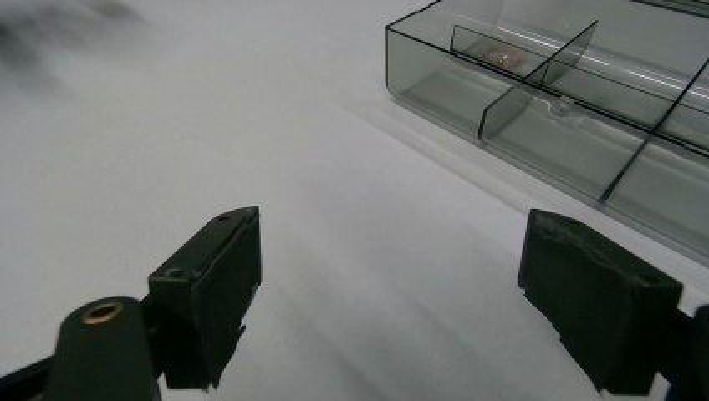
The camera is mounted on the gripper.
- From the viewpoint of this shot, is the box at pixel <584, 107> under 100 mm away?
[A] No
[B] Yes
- [A] No
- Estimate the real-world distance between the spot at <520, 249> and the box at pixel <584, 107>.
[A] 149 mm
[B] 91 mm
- [B] 91 mm
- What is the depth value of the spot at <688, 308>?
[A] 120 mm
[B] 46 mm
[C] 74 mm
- [A] 120 mm
